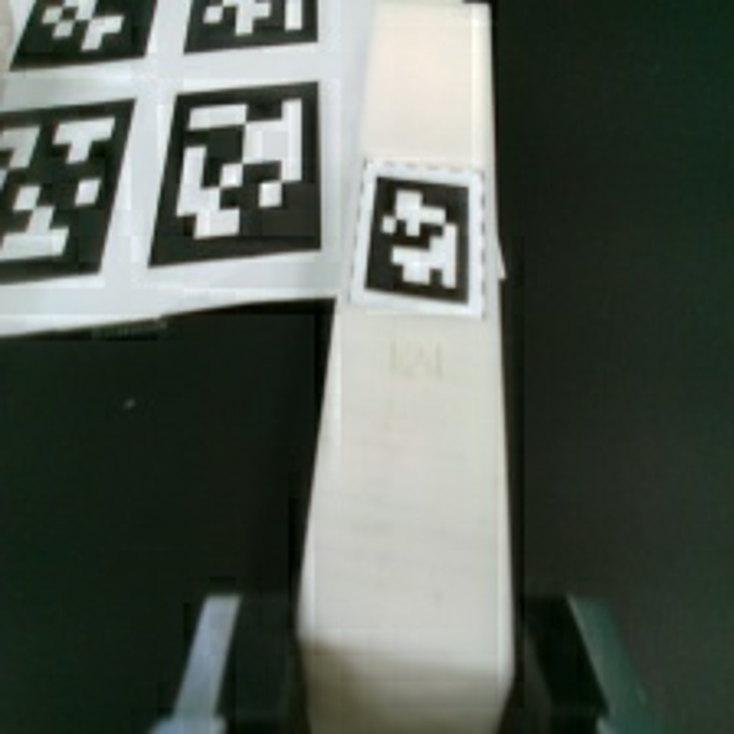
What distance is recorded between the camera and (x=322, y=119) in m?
0.167

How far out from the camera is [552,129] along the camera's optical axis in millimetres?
164

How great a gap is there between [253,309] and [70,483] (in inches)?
1.87

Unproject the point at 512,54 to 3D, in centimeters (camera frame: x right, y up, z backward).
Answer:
(4.9, 6.0, -18.0)

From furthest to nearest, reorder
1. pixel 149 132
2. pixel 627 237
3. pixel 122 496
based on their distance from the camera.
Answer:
1. pixel 149 132
2. pixel 627 237
3. pixel 122 496

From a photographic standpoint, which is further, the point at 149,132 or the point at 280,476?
the point at 149,132

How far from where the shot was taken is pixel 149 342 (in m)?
0.133

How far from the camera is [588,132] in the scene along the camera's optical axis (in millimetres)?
163

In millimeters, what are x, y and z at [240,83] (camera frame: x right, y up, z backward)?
(-44, 53, -175)

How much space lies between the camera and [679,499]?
11.3 centimetres

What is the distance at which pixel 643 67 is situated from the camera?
0.176 metres

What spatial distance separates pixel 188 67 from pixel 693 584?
170mm

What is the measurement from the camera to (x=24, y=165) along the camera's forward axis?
160 mm

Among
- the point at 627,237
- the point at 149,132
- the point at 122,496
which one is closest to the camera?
the point at 122,496

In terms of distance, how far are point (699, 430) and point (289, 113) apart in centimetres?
12.6

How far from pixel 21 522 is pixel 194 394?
1.54 inches

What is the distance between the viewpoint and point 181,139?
0.538ft

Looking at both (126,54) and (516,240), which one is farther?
(126,54)

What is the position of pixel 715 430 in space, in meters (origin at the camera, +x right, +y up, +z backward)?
(0.080, -0.009, -0.120)

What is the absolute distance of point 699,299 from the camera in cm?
13.6

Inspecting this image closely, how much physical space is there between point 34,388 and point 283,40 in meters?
0.103

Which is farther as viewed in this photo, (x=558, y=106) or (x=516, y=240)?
(x=558, y=106)

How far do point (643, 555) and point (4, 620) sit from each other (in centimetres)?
13.2
